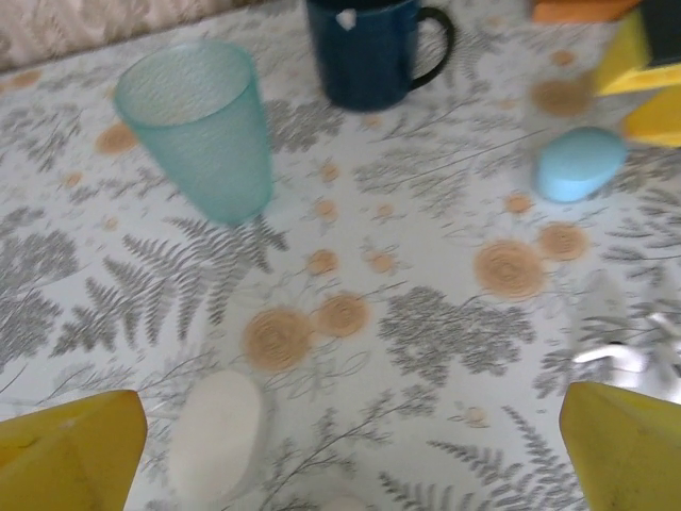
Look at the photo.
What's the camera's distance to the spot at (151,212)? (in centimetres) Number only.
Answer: 30.5
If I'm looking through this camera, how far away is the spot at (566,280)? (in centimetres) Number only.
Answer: 24.9
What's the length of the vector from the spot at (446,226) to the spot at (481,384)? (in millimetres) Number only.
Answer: 105
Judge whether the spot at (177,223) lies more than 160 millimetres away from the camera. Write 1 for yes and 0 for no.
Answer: 1
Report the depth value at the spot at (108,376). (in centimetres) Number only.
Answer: 24.0
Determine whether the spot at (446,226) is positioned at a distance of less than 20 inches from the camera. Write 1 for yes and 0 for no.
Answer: 1
